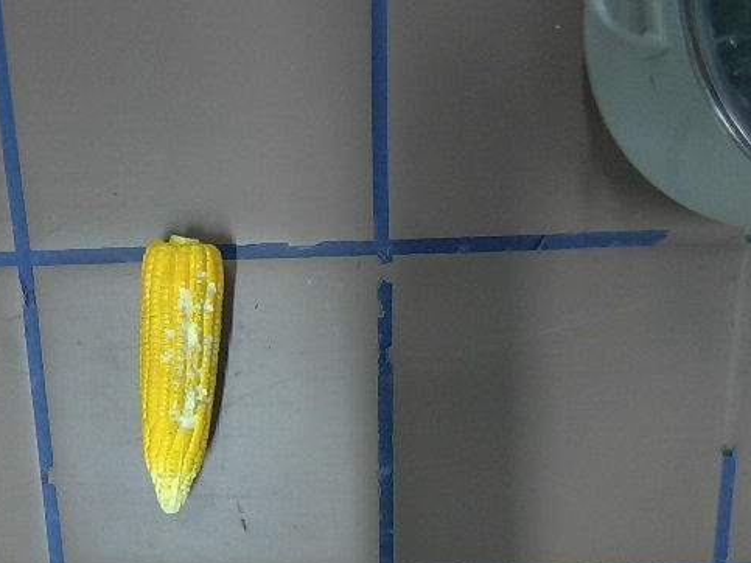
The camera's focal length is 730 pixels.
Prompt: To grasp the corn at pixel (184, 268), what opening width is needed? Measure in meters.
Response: about 0.05 meters

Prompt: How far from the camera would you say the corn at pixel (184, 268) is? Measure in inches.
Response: about 17 inches

